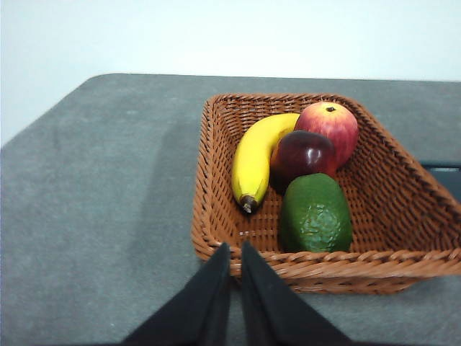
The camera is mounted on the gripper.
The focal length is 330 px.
> Coming at the avocado from the side opposite the gripper: is that from the right or left in the image?
right
> Suppose a gust pushed the red-orange fruit at x=332, y=125 rightward in the camera's view. Would that bring it nearer to the banana side to side?
no
> Ranking the objects by how close they appear to the image's bottom edge, closest first, does the banana rank above the avocado?
no
> If the red-orange fruit at x=332, y=125 and the banana traded places, would the red-orange fruit at x=332, y=125 then be on the right or left of the banana in the photo?
left
